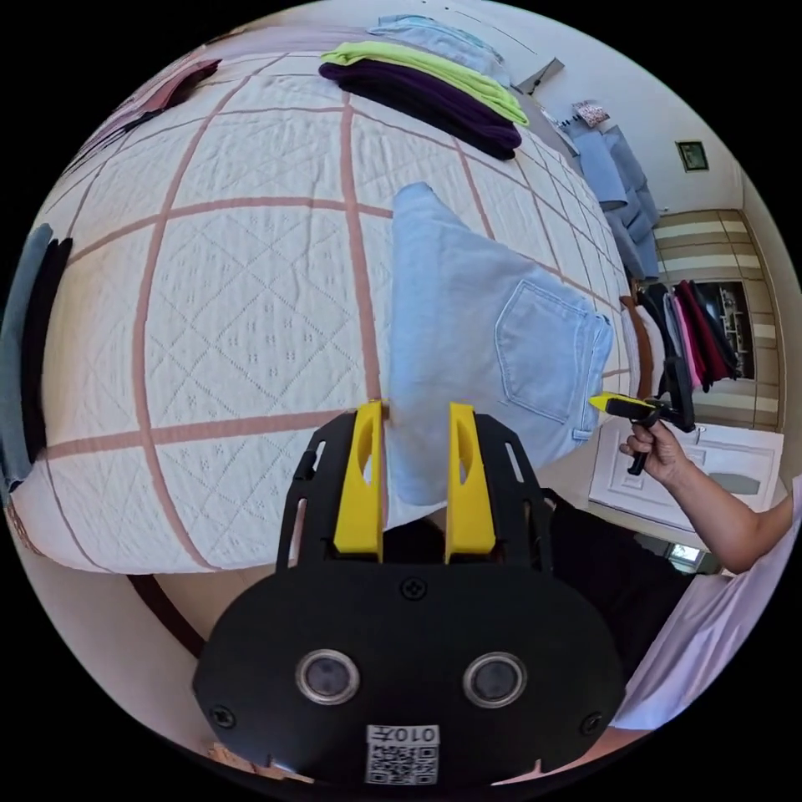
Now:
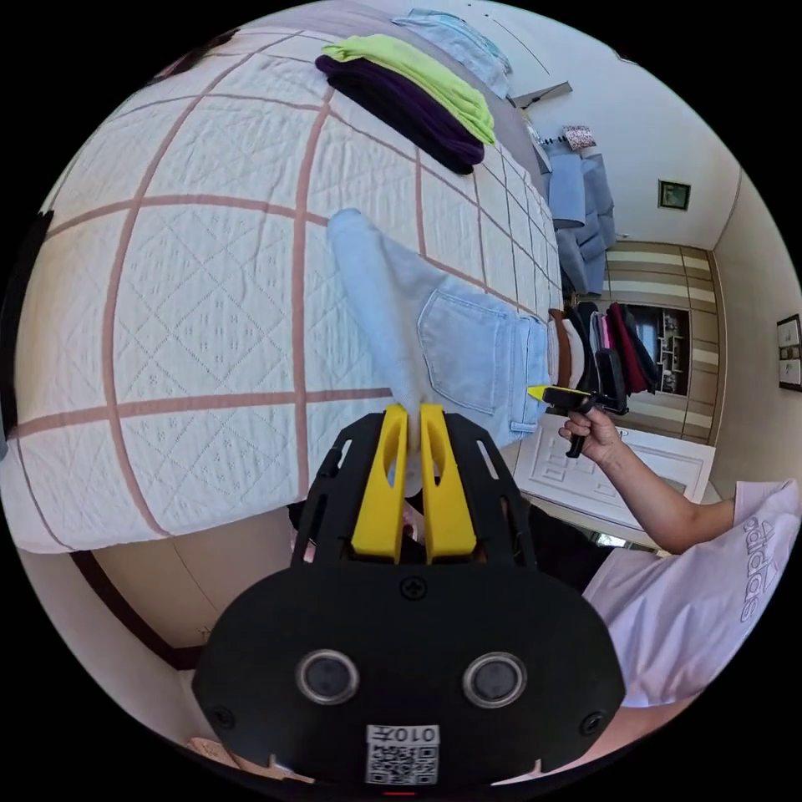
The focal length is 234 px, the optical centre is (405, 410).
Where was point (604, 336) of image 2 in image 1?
[680, 319]
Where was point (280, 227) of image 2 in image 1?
[331, 220]
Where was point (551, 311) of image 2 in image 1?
[622, 298]
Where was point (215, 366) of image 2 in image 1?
[268, 381]
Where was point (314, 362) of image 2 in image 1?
[391, 371]
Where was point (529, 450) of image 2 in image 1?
[606, 459]
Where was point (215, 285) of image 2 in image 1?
[262, 287]
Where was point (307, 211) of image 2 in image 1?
[359, 203]
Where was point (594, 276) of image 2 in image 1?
[647, 259]
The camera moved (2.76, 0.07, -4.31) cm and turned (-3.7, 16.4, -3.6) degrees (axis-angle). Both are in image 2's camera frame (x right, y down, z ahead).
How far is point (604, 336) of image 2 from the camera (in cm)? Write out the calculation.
Same point in image 1: (680, 319)
Lens distortion: too large to triangulate
Estimated depth ≈ 58.4 cm
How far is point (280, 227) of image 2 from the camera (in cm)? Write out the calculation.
Same point in image 1: (331, 220)
Lens distortion: too large to triangulate
Estimated depth ≈ 16.1 cm
